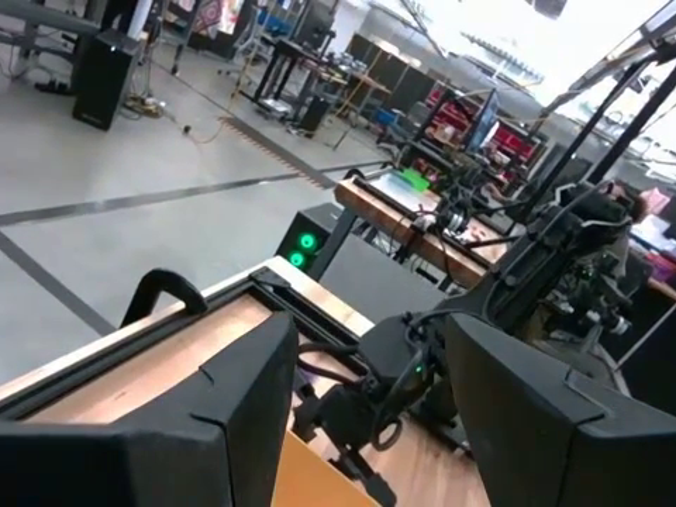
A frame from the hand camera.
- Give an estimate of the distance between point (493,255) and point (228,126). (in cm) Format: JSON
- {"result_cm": 373.2}
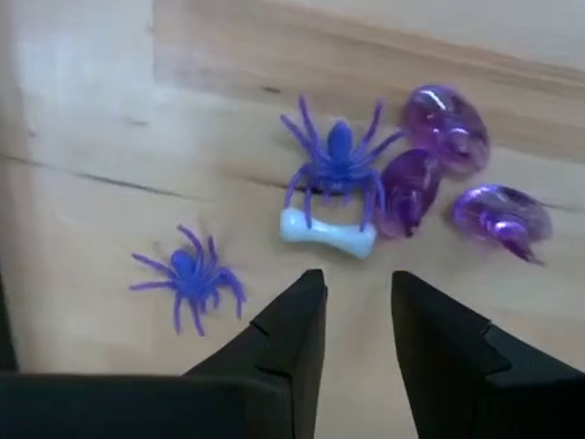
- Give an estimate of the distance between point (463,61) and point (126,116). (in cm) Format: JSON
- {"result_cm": 8.0}
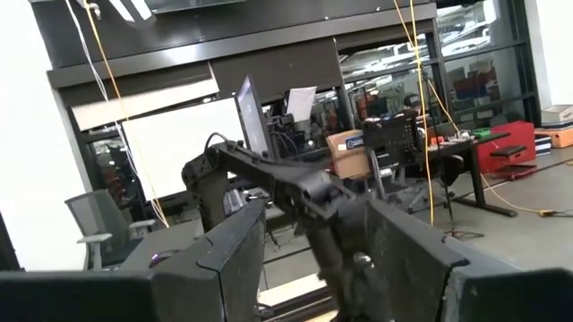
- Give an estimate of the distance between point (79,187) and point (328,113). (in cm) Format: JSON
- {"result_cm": 294.0}
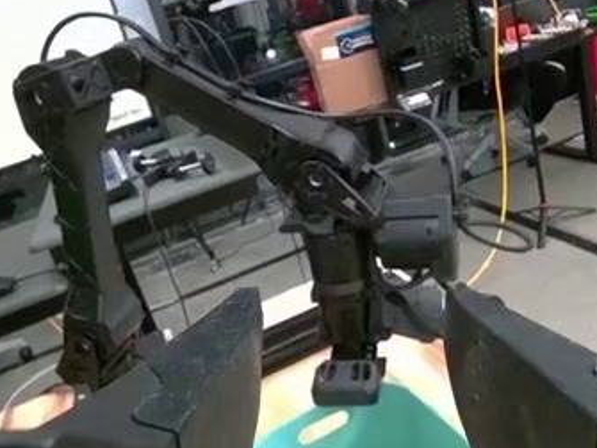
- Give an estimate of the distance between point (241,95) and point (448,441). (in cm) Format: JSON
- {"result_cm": 32.9}
